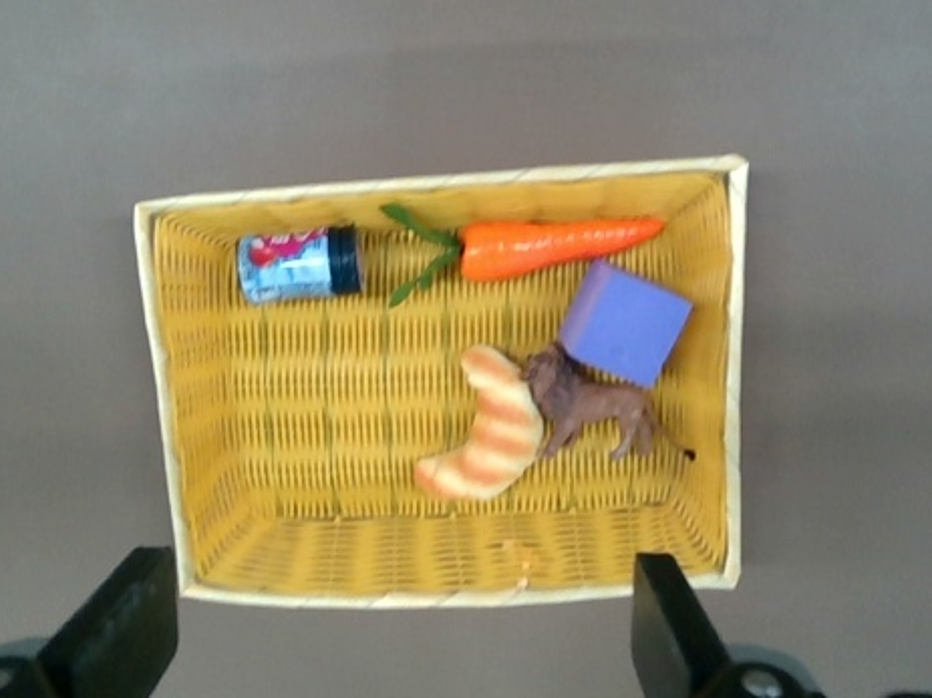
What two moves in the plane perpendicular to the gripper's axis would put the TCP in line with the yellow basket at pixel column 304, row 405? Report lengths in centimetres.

10.3 centimetres left, 7.6 centimetres down.

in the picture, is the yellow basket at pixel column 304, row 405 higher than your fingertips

Yes.

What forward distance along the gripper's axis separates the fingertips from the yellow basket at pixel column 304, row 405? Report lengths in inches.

Around 16.1 inches.

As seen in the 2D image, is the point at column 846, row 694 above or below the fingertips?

Below.

